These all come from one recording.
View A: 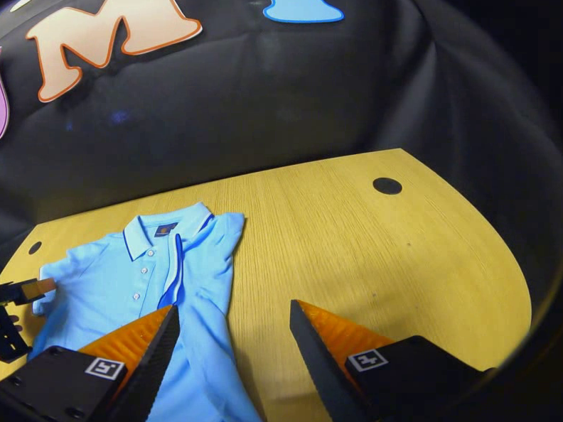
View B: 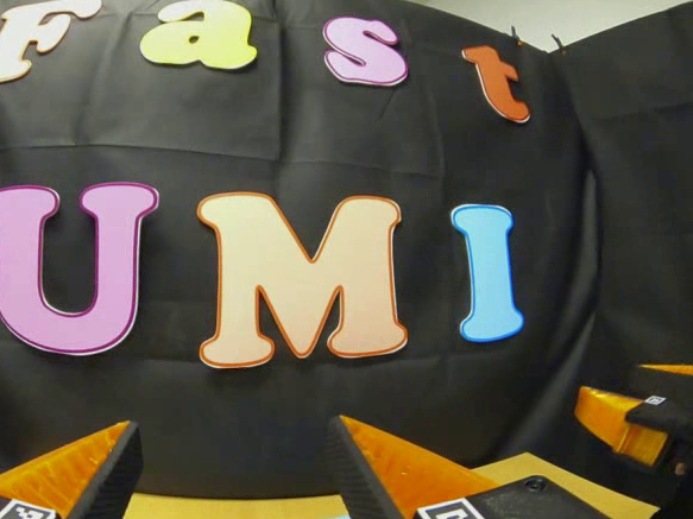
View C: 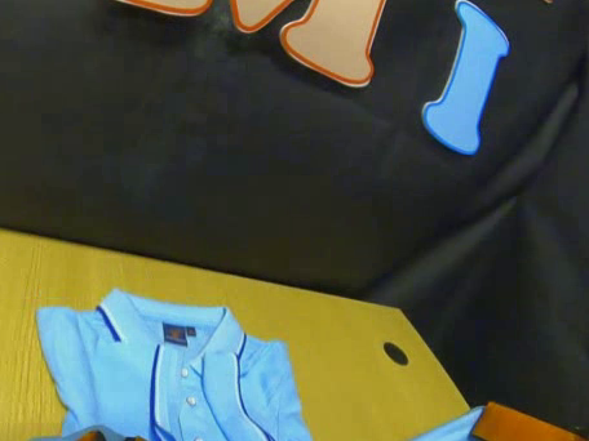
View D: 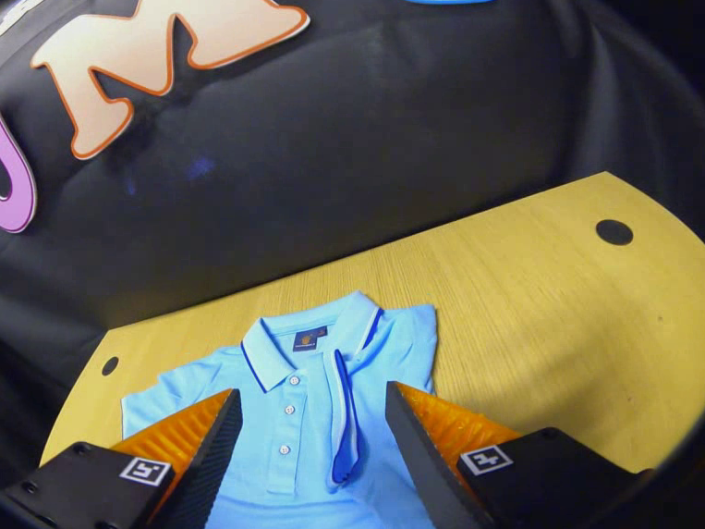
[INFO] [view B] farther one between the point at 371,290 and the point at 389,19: the point at 389,19
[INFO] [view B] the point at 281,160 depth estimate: 23.7 inches
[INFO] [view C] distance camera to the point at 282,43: 15.5 inches
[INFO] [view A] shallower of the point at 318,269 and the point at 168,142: the point at 318,269
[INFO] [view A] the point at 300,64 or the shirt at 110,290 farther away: the point at 300,64
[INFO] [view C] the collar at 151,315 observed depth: 14.7 inches
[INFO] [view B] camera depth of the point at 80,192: 18.7 inches
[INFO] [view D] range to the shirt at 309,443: 7.9 inches
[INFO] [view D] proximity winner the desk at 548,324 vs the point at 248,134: the desk at 548,324
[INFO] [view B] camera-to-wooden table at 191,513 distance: 17.5 inches
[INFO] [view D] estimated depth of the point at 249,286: 16.9 inches
